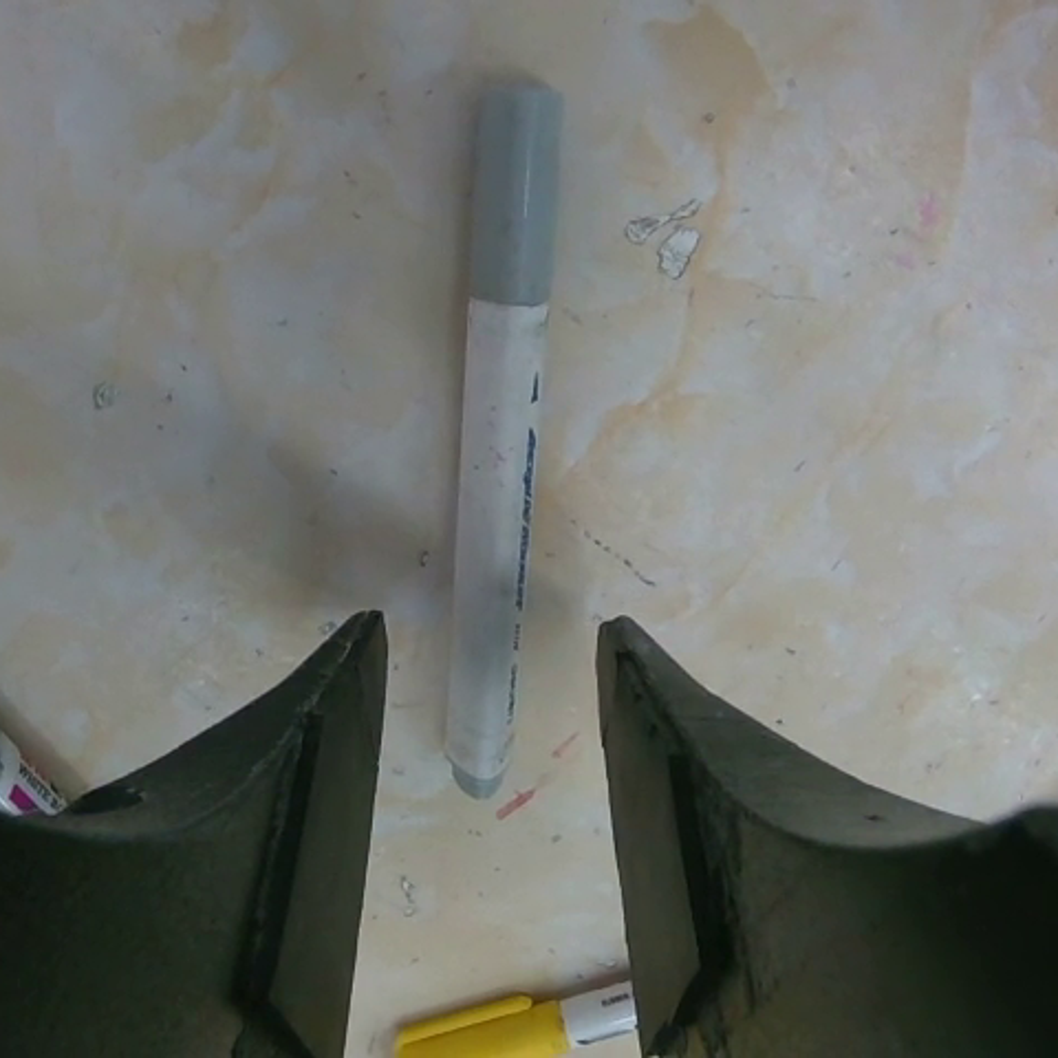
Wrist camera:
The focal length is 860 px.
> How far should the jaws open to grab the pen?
1.3 cm
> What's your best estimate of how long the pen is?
12.6 cm
